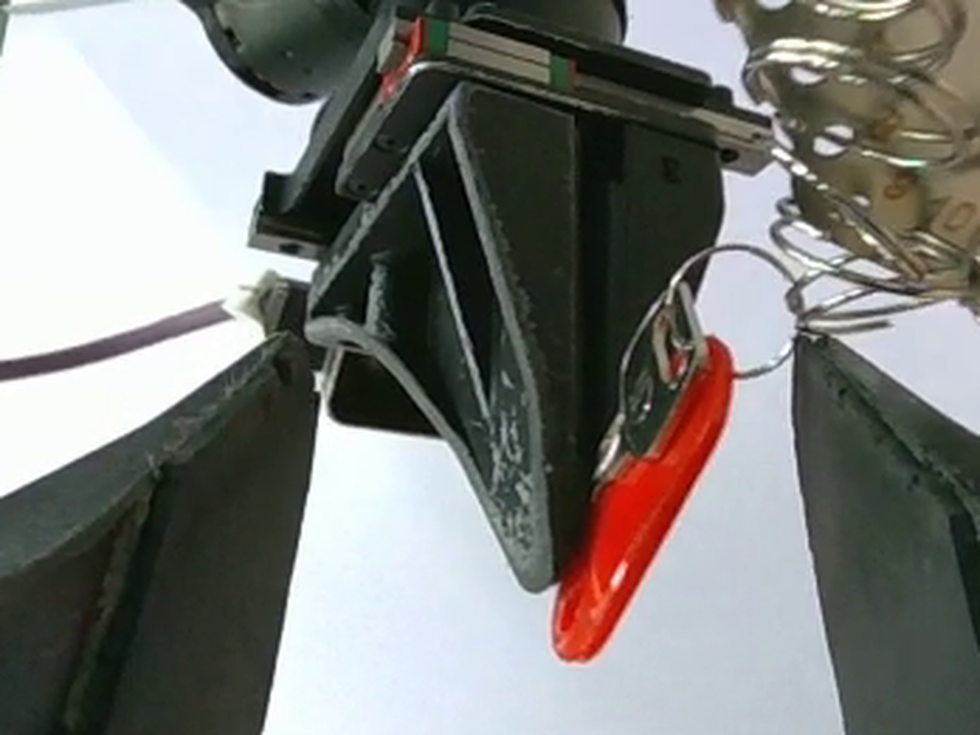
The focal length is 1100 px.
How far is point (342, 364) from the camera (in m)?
0.30
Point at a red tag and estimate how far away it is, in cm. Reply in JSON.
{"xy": [637, 505], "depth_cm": 14.8}
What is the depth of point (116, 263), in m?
0.85
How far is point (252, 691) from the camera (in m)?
0.12
